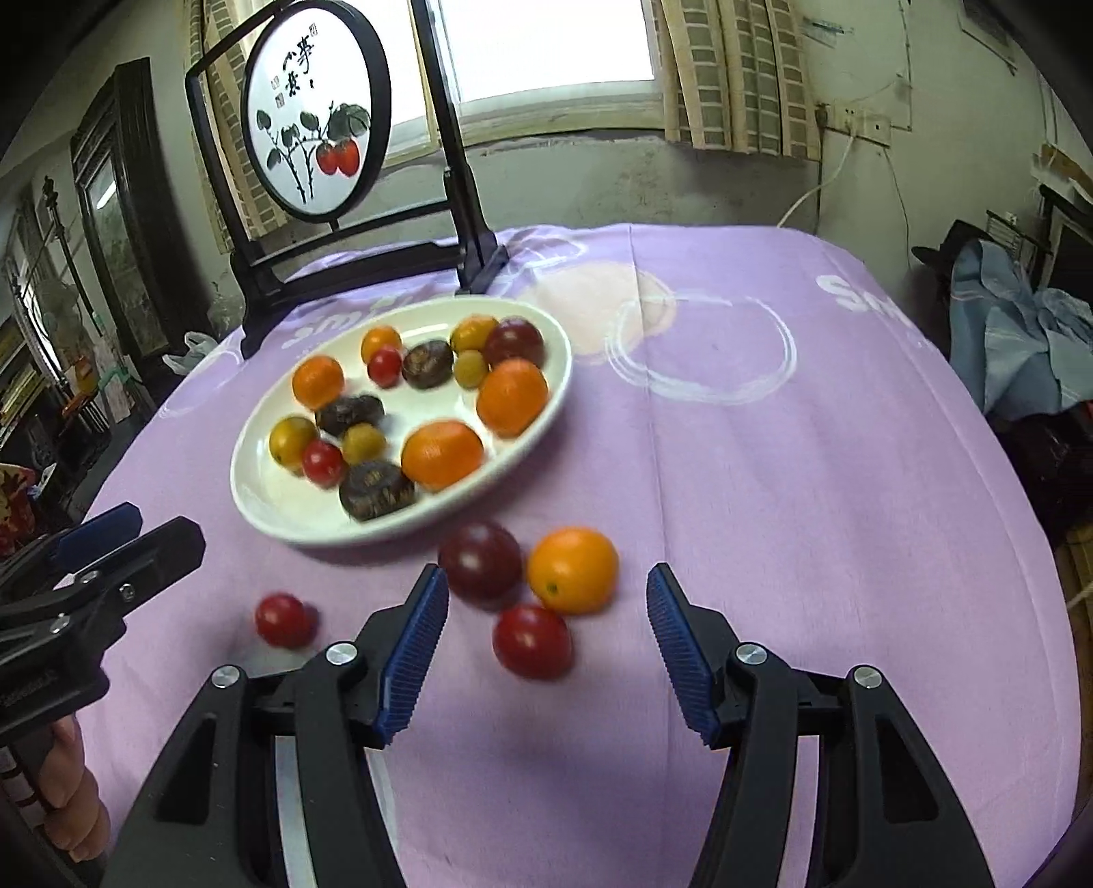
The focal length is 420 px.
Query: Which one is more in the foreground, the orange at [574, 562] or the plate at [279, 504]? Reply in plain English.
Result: Of the orange at [574, 562] and the plate at [279, 504], nearest the camera position is the orange.
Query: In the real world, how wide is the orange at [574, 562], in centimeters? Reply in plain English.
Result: The physical width of the orange at [574, 562] comes out to 3.7 centimeters.
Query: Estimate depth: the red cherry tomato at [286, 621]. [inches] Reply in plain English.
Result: The red cherry tomato at [286, 621] appears at a camera distance of 6.6 inches.
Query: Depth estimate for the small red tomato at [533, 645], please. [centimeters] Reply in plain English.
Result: The small red tomato at [533, 645] sits 14.9 centimeters from the camera.
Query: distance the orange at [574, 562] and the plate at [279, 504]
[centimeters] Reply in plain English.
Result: The distance of the orange at [574, 562] from the plate at [279, 504] is about 20.4 centimeters.
